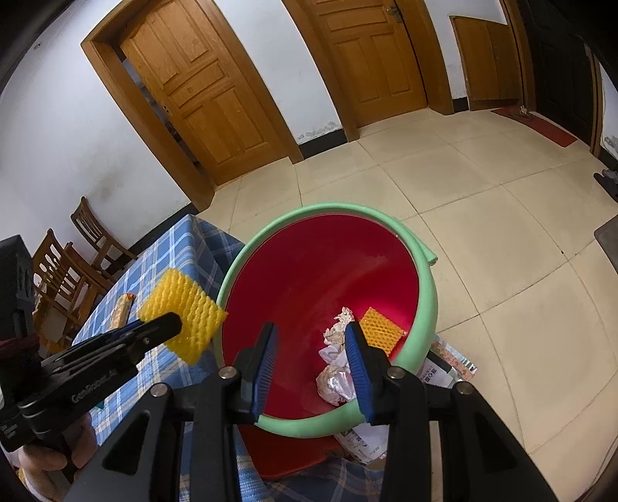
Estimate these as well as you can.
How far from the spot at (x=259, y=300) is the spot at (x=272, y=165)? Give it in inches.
The distance is about 70.0in.
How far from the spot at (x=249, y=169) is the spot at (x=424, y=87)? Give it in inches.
The distance is about 69.3in.
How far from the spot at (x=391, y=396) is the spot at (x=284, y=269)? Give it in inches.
The distance is about 11.0in.
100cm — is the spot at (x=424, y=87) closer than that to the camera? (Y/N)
N.
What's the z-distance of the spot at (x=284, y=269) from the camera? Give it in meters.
Its depth is about 0.338m.
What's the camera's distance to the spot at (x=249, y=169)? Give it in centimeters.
Its depth is about 192.8cm.
